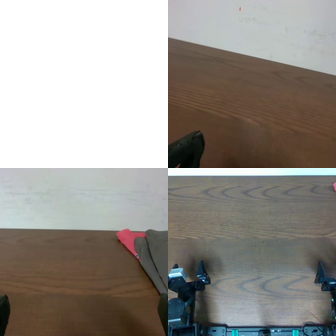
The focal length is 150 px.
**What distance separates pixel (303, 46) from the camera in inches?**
21

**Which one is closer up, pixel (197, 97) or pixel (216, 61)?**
pixel (197, 97)

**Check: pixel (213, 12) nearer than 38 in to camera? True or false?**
true

